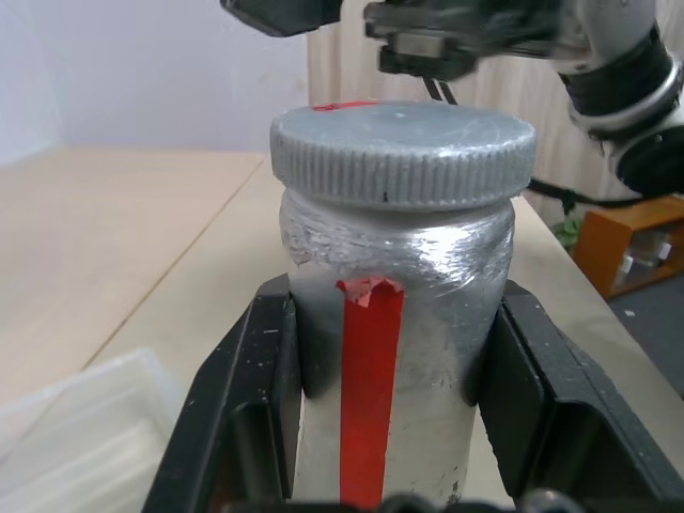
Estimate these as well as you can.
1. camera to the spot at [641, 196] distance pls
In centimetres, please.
31.3 centimetres
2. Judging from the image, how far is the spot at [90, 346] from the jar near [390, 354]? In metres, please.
0.306 metres
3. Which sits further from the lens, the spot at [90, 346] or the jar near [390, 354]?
the spot at [90, 346]
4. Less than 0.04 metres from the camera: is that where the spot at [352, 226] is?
no
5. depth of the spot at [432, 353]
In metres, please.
0.071 metres
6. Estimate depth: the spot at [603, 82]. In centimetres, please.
25.9 centimetres
